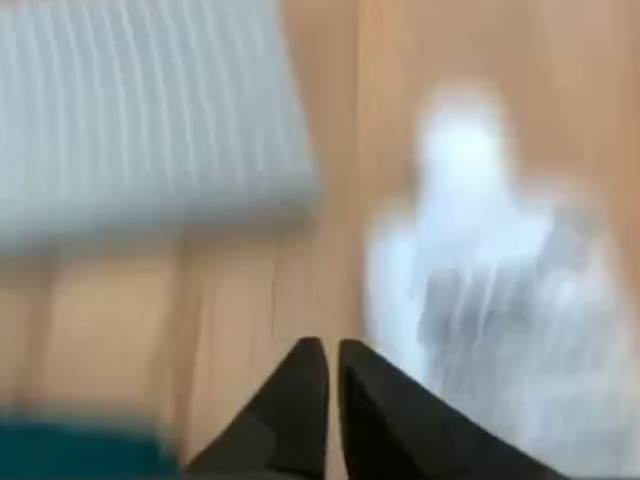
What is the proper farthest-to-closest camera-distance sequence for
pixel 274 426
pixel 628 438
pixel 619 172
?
pixel 619 172 > pixel 628 438 > pixel 274 426

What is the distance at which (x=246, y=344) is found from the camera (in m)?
0.15

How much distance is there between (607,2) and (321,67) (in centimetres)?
9.4

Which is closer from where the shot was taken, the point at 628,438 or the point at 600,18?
the point at 628,438

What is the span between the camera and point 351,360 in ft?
0.30

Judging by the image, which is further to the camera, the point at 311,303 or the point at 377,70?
the point at 377,70

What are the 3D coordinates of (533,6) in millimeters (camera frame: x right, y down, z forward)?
(68, -75, 189)

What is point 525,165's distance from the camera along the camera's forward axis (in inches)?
6.57

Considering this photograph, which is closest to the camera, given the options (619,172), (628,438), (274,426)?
(274,426)

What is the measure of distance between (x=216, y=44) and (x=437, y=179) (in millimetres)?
78

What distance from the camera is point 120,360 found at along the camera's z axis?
5.68 inches

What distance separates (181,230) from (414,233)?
0.215ft

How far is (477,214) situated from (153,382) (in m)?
0.10

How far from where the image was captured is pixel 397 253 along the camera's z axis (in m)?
0.16

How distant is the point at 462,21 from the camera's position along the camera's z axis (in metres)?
0.19

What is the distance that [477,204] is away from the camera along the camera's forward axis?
162 millimetres

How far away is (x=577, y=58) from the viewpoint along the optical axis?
7.11 inches

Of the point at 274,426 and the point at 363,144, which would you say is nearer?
the point at 274,426

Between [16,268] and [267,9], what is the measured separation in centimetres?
11.0

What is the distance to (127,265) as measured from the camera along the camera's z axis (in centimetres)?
15.5

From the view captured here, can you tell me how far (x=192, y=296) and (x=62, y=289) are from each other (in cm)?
3.7

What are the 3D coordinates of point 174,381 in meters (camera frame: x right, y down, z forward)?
(-0.038, 0.037, 0.143)

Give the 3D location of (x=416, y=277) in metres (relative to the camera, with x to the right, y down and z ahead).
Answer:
(0.025, 0.010, 0.154)
